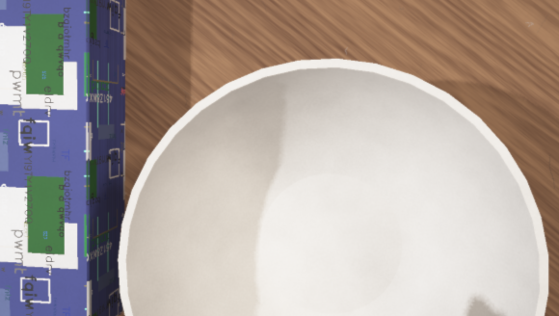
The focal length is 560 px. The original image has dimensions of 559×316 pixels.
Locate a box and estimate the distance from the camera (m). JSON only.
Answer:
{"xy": [5, 127], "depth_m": 0.230}

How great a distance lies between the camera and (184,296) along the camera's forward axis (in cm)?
23.8

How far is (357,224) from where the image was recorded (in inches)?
9.82

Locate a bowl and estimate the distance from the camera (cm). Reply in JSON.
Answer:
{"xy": [332, 238], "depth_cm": 25.1}

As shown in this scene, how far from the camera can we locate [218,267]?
0.25m

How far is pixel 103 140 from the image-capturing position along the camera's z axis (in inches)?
9.46

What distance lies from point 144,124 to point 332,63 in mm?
107

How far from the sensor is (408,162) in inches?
9.29

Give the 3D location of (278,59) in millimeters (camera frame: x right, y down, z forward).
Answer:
(-1, -45, 252)

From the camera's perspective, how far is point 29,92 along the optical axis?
22.8 centimetres

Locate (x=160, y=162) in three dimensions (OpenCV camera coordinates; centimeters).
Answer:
(-4.5, 0.2, 21.1)

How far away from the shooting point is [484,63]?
0.24 meters

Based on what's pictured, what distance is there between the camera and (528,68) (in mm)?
239
